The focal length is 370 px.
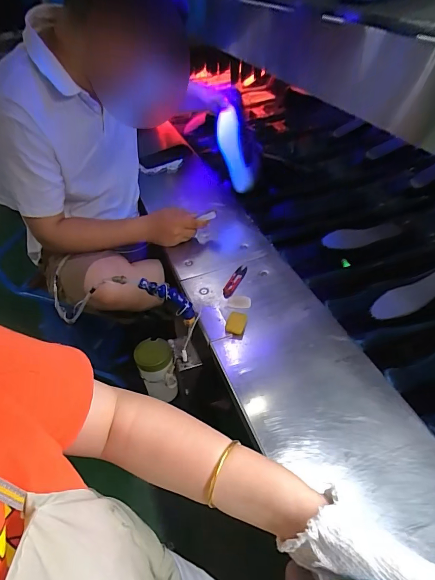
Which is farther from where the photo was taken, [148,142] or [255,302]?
[148,142]

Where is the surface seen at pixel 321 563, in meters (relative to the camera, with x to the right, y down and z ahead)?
(0.074, 0.197, 0.252)

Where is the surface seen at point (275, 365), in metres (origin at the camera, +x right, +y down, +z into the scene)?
(0.101, 0.139, 0.658)

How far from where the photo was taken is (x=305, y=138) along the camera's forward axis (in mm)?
1517

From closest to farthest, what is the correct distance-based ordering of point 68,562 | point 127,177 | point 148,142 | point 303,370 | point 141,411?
1. point 68,562
2. point 141,411
3. point 303,370
4. point 127,177
5. point 148,142

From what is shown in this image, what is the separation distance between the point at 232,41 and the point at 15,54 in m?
0.571

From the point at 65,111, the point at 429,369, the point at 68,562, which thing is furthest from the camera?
the point at 65,111

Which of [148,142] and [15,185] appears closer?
[15,185]

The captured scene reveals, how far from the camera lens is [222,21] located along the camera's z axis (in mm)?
972

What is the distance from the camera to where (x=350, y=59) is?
1229 millimetres

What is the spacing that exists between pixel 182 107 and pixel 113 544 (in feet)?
3.745

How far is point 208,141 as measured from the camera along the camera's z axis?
149.1 centimetres

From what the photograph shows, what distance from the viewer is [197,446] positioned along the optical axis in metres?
0.310

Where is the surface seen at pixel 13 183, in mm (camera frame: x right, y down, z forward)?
(-446, -228, 777)

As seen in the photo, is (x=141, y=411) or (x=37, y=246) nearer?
(x=141, y=411)

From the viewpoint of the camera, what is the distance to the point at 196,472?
0.303 m

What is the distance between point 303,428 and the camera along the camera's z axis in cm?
55.5

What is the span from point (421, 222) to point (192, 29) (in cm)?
80.7

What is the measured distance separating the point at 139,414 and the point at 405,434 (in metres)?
0.423

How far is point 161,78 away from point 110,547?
1.132m

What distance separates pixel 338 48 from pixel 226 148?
424 millimetres

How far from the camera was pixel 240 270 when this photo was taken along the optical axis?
843 millimetres

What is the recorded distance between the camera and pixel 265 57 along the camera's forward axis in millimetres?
1167
